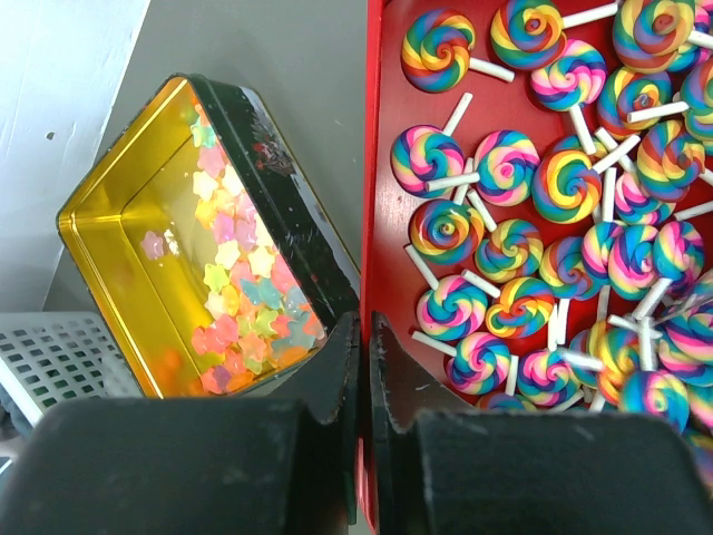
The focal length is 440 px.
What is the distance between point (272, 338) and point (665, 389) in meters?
0.22

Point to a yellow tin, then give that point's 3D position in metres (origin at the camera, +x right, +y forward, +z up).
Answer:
(124, 234), at (-0.193, 0.351, 0.027)

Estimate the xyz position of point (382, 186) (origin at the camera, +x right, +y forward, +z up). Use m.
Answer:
(0.008, 0.171, 0.032)

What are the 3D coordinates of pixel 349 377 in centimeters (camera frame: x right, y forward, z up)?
(-0.3, 9.1, -2.3)

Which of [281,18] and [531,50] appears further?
[281,18]

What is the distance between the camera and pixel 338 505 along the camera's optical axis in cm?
6.4

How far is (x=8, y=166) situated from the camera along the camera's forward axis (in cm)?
31.4

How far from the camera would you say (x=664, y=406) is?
0.15m

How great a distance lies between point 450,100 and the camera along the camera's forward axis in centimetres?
16.1

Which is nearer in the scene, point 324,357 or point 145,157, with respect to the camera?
point 324,357

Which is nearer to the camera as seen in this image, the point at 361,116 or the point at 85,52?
the point at 361,116

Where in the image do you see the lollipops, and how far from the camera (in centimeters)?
(536, 178), 15.7 centimeters

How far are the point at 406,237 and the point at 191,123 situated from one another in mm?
193

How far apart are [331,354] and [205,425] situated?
72 mm

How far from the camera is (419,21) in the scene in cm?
15.3

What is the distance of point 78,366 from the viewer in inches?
12.87

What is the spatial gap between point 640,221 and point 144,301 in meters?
0.33

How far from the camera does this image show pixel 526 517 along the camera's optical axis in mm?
28

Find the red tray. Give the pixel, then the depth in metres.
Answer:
(384,223), 0.173 metres

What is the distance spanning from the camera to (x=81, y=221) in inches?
12.72
